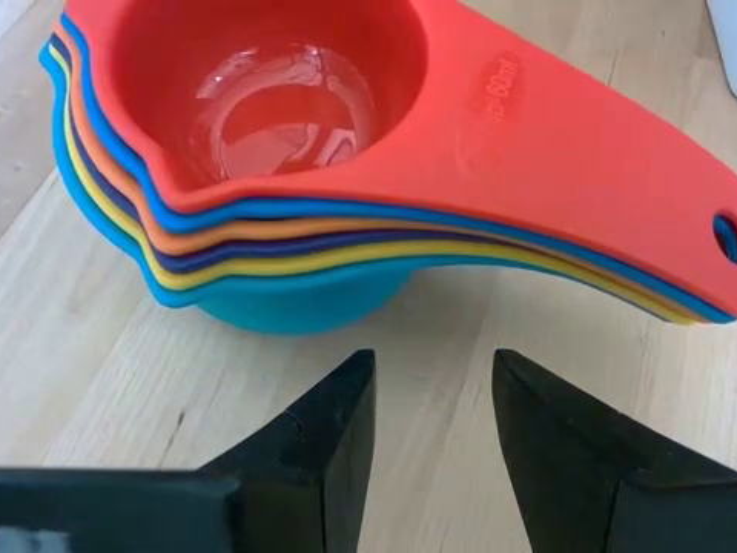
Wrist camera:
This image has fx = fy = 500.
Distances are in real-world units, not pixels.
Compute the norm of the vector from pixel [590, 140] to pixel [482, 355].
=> Approximately 0.070m
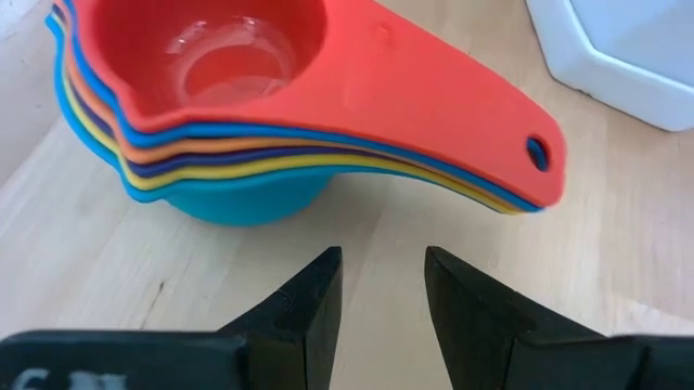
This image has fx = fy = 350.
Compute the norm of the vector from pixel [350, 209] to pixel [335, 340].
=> Approximately 0.067m
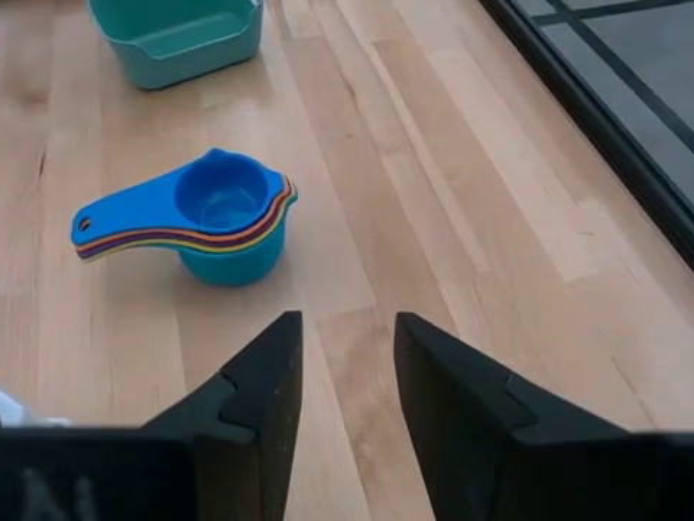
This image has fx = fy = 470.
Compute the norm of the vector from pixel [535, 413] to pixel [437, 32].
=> Approximately 0.525m
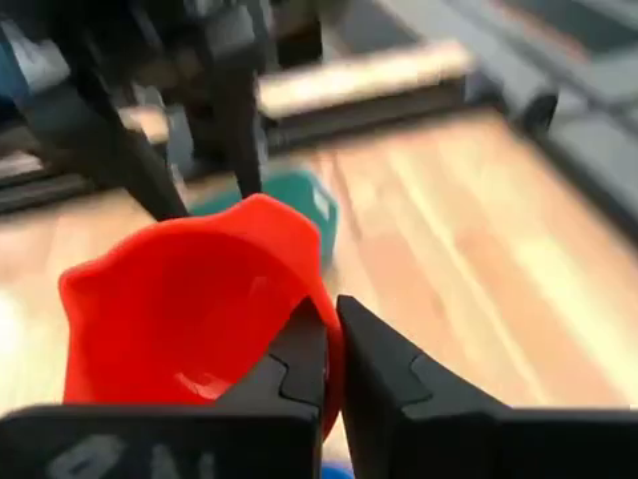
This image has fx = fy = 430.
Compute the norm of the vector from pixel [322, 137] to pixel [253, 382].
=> Approximately 0.514m
